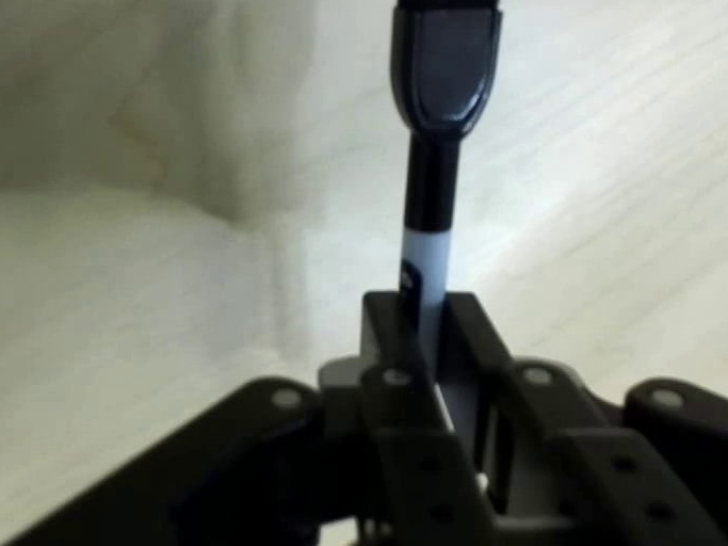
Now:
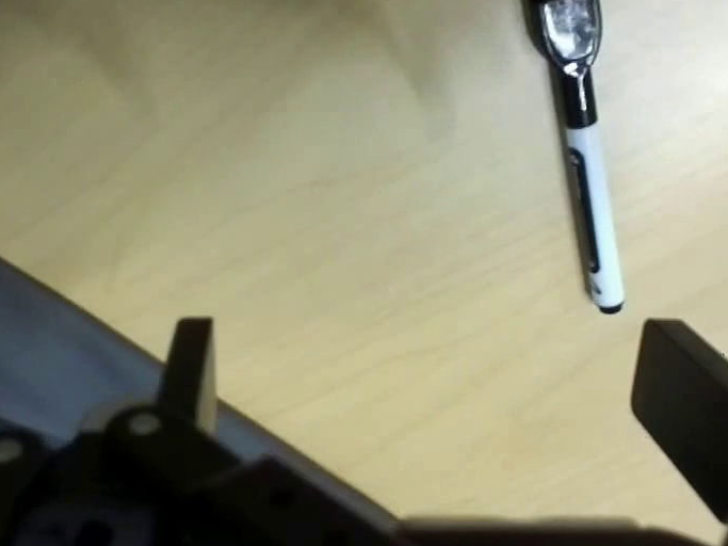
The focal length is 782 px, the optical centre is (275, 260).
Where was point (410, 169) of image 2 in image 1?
[21, 329]
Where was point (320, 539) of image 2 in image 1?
on the gripper
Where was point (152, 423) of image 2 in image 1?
on the gripper
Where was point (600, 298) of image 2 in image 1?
hidden
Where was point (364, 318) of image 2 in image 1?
out of view
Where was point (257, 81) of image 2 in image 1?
out of view
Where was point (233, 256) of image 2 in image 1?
out of view
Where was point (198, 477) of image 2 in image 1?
on the gripper
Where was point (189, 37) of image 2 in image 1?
out of view
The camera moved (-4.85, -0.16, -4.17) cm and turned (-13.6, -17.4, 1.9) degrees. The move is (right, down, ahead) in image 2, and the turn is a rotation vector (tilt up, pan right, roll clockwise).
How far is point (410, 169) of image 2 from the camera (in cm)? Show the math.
Match in image 1: (21, 329)
Lens distortion: small
With the camera's turn undone = (21, 329) rotated by (13.6, 17.4, -1.9) degrees = (266, 146)
Parallax in x = 266 - 410 = -144 px
Pixels from centre = 266 - 275 = -9 px
Depth = (focal length · move right - pixels from centre · move ahead) / parallax = (782 · (-4.85) - (-9) · (-4.17)) / (-144) = (-3792.7 - 37.53) / (-144) = -3830.23 / (-144) = 26.6 cm
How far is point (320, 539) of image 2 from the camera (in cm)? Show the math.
Match in image 1: it moves with the camera, so can't triangulate
Depth by eye ≈ 8.4 cm
